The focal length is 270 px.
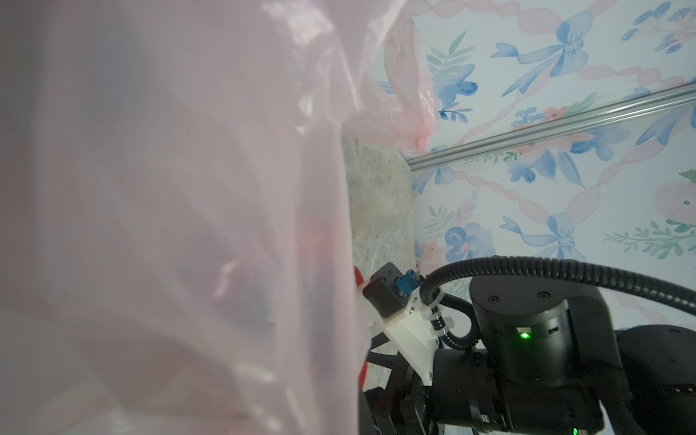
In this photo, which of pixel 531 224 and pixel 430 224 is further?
pixel 430 224

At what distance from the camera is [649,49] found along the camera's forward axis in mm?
543

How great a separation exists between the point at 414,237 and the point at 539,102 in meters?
0.463

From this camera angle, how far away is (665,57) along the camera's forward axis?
559mm

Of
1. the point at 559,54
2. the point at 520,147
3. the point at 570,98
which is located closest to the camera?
the point at 559,54

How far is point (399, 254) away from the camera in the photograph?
0.679 meters

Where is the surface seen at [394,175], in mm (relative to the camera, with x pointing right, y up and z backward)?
(126, 103, -731)

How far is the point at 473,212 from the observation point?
2.659 feet

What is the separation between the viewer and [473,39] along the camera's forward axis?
52.1cm

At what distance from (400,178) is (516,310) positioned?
2.117 feet

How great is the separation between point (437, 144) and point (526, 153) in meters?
0.244

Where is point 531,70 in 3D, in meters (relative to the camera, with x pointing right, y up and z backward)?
(0.392, 0.292, -0.590)

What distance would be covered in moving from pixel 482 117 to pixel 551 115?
176mm

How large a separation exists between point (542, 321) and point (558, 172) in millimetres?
746

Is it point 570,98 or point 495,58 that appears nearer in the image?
point 495,58

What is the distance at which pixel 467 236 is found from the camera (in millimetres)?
802

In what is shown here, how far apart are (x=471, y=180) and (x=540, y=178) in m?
0.173

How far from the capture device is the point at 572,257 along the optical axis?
665mm

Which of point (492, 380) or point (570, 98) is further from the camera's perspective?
point (570, 98)

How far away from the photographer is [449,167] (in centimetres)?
88.3

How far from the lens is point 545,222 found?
712 millimetres

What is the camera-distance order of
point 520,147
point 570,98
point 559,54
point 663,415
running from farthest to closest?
point 520,147
point 570,98
point 559,54
point 663,415

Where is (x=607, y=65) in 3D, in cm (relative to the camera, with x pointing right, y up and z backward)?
(53.7, 29.4, -57.5)
